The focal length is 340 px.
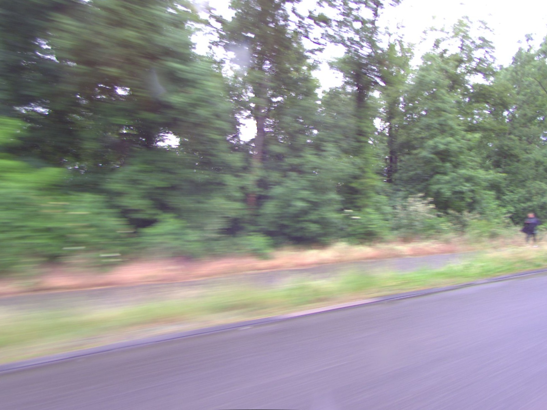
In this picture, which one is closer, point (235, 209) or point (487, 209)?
point (235, 209)

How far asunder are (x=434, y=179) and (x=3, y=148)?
21.6 metres

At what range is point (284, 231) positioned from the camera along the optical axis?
47.2 feet

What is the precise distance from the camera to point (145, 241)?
9.43 meters

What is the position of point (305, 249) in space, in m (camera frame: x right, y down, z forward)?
(1.24, 1.67, 13.35)

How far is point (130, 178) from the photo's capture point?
10.3 metres

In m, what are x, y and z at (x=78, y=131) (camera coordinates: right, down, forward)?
(-7.40, -2.67, 12.48)

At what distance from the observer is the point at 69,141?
490 inches

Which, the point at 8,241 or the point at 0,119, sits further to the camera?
the point at 0,119

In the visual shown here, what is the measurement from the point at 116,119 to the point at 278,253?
21.1ft

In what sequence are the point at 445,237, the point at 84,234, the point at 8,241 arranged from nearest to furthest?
the point at 8,241, the point at 84,234, the point at 445,237

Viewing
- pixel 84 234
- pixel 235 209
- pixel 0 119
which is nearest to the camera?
pixel 84 234

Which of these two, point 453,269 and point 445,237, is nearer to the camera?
point 453,269

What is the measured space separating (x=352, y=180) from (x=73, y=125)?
12441 millimetres

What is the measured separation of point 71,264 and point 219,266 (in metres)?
3.68

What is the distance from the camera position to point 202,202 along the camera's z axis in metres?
12.4

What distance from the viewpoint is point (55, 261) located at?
8.11 metres

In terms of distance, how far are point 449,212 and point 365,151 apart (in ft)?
27.0

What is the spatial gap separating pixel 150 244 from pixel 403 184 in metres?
19.7

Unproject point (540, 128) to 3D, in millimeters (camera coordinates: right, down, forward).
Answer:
(25581, -7002, 33499)

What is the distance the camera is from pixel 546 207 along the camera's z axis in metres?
23.8

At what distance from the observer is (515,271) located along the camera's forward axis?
9202 millimetres

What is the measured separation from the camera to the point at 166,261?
920cm
